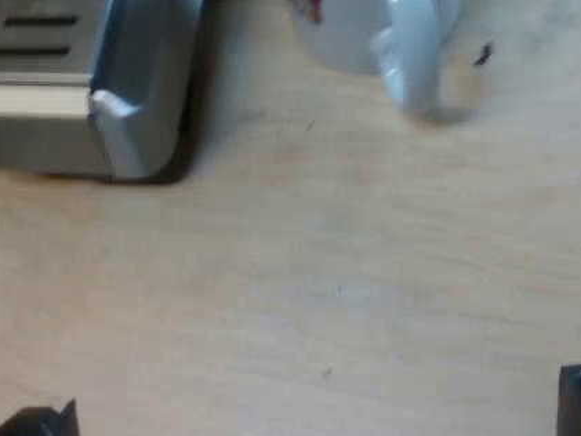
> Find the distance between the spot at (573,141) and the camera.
Around 36 centimetres
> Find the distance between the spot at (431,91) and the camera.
Around 34 centimetres
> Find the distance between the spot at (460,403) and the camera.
Around 32 centimetres
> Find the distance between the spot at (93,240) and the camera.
Around 38 centimetres
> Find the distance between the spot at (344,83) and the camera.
Around 40 centimetres
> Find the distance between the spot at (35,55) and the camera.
Around 36 centimetres
